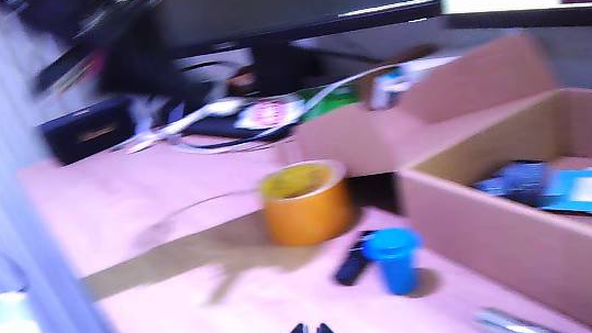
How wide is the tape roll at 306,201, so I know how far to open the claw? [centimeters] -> 8.4 cm.
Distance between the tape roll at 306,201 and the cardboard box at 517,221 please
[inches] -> 7.4 in.
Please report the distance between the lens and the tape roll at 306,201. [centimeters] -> 44.3 cm.
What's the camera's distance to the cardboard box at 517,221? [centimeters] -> 30.9 cm.
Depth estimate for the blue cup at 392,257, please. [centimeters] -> 34.9 cm.
